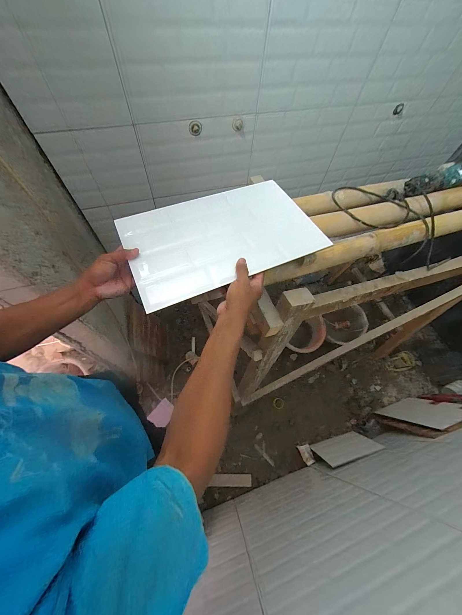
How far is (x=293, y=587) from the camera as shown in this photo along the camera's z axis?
448 mm

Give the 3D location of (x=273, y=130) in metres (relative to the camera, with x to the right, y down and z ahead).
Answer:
(0.153, -0.641, 0.821)

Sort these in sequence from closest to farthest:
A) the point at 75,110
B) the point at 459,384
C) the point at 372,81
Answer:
the point at 75,110 → the point at 372,81 → the point at 459,384

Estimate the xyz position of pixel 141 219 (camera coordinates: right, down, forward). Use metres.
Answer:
(-0.194, -0.191, 0.494)

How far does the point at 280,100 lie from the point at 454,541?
3.890ft

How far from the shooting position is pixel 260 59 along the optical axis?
2.173ft

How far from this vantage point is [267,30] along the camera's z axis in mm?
619

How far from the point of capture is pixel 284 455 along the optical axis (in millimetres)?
1141

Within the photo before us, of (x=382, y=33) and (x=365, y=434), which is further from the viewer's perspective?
(x=365, y=434)

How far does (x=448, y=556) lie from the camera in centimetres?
38.9

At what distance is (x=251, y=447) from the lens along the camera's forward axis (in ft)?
3.862

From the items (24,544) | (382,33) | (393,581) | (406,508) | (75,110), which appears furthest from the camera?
(382,33)

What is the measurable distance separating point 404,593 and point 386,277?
2.175 ft

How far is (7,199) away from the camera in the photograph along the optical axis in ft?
1.475

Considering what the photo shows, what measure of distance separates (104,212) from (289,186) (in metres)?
0.806

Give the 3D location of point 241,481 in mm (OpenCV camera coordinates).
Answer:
(50, 826, 1080)

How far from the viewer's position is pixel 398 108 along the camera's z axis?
90.7 cm

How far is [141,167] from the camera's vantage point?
2.582 feet

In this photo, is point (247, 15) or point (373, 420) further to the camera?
point (373, 420)

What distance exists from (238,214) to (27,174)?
51.0 cm

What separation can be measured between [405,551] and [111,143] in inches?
48.25

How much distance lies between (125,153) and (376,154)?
1.088m

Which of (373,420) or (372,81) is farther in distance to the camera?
(373,420)
